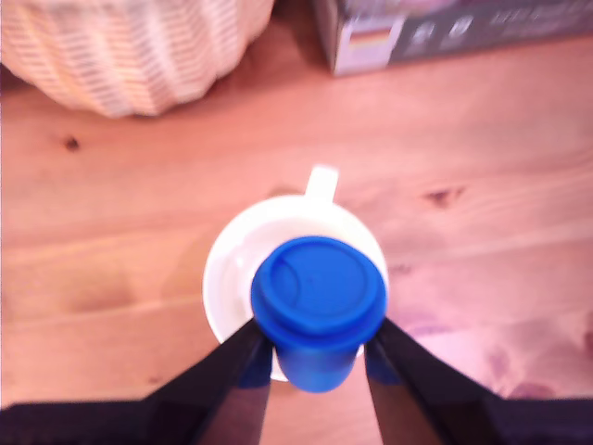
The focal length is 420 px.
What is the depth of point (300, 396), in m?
0.25
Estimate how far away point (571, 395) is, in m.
0.25
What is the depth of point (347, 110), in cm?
30.1
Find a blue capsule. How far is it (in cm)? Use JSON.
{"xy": [318, 301], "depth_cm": 9.5}
